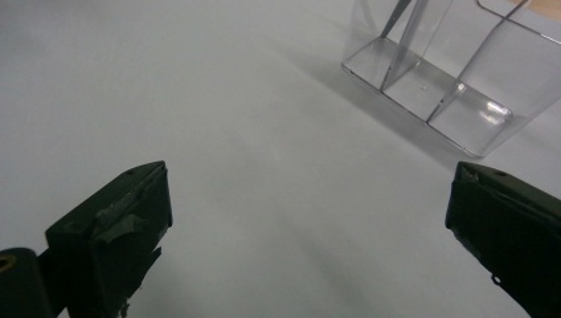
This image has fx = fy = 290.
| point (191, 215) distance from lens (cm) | 18 |
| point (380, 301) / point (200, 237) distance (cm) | 11 |
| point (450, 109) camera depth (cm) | 21 |
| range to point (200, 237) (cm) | 17 |
